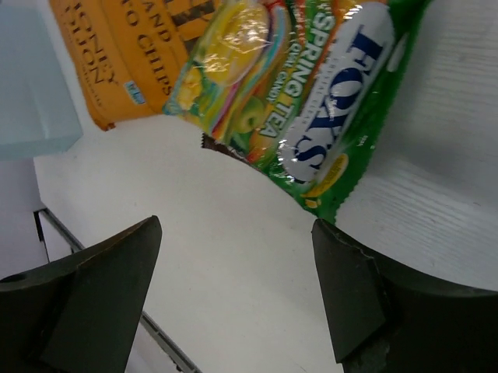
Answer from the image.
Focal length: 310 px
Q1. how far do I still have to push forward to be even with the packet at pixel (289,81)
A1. 7.6 cm more.

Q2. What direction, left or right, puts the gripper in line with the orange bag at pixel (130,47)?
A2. left

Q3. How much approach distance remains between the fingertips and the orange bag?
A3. It's 19.4 cm.

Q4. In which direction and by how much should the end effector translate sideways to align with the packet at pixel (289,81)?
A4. 2.9 cm right, more or less.

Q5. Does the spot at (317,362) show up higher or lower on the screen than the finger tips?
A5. In the photo, the spot at (317,362) appears lower than the finger tips.

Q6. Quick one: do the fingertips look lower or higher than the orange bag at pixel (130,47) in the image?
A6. In the image, the fingertips appear lower than the orange bag at pixel (130,47).

